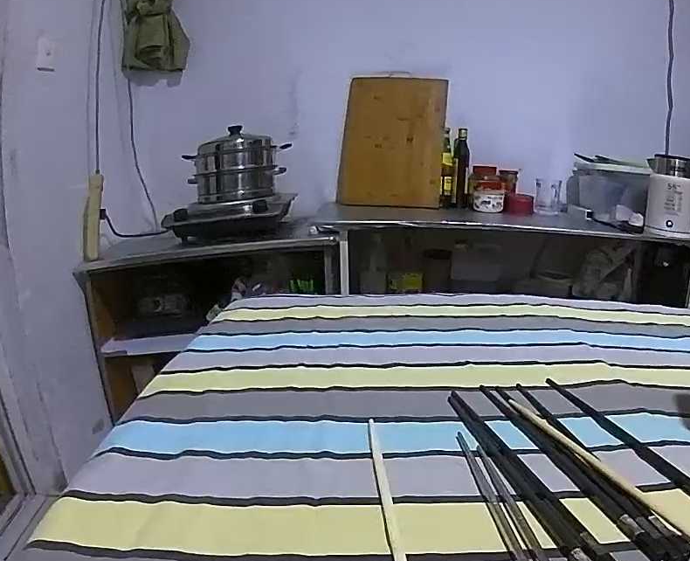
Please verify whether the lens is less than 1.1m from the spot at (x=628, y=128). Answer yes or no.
No.
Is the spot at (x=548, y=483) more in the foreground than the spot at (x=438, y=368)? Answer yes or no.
Yes.
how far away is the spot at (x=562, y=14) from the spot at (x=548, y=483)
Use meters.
1.80
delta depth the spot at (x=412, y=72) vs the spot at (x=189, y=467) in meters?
1.35
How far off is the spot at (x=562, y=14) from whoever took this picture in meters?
1.61
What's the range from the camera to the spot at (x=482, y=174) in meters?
1.70
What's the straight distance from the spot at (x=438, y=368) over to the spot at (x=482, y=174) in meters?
1.34
